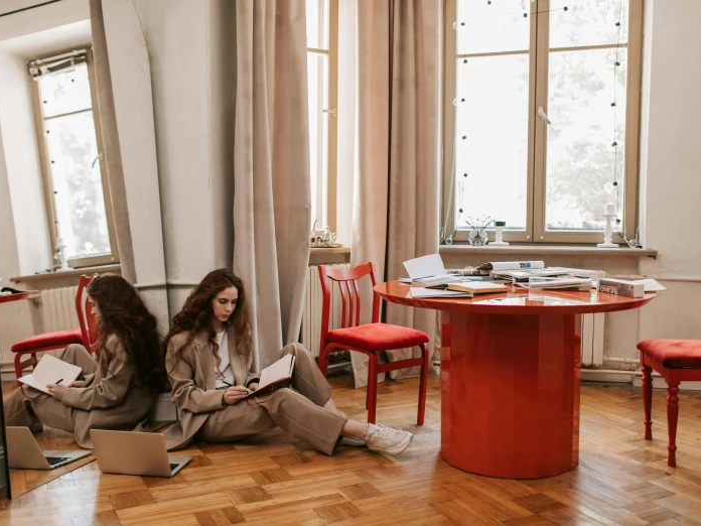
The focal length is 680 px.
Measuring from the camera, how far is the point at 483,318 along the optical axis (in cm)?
237

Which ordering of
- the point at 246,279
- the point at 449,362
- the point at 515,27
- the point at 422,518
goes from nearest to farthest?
the point at 422,518 → the point at 449,362 → the point at 246,279 → the point at 515,27

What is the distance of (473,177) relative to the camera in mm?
4181

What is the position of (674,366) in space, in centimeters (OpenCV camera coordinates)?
(120, 38, 249)

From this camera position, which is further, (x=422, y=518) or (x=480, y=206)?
(x=480, y=206)

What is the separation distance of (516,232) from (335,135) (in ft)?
4.05

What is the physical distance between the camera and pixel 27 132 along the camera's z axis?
2.26 m

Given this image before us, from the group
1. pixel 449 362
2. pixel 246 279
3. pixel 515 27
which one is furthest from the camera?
pixel 515 27

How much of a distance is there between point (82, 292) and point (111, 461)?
62 cm

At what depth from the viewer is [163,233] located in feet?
10.1

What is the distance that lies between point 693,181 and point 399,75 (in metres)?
1.71

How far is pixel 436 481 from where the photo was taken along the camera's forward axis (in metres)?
2.40

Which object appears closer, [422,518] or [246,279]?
[422,518]

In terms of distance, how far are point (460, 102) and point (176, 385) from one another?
245 cm

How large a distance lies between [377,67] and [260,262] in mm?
1370

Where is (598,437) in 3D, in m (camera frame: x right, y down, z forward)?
(1.05, 0.74, 2.86)

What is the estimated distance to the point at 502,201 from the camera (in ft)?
13.6

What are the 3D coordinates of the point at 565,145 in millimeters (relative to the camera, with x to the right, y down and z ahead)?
(1271, -693, 4004)

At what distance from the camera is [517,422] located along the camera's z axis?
2.37 m

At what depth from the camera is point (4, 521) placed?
2128 mm

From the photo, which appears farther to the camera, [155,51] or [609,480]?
[155,51]

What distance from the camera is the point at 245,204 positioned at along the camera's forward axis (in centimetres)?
315

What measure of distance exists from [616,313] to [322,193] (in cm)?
185
